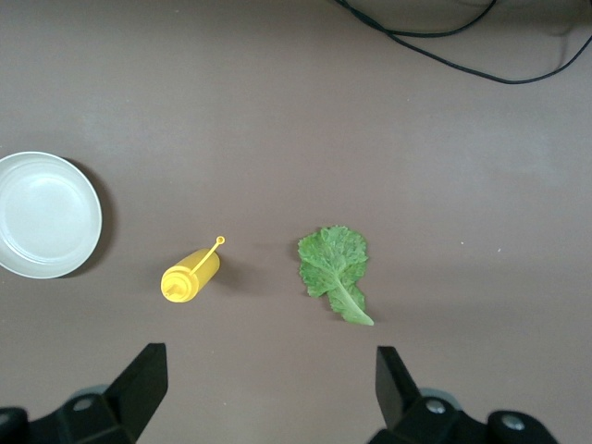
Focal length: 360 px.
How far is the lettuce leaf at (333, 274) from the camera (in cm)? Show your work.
Physical size ≈ 14.0 cm
Opposite edges: (330, 227), (337, 313)
Apparent size = sqrt((337 - 330)^2 + (313 - 227)^2) = 86 px
Depth = focal length * physical size / apparent size = 360 * 14.0 / 86 = 58.6 cm
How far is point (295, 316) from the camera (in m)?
0.603
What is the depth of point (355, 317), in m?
0.564
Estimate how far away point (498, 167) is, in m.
0.579
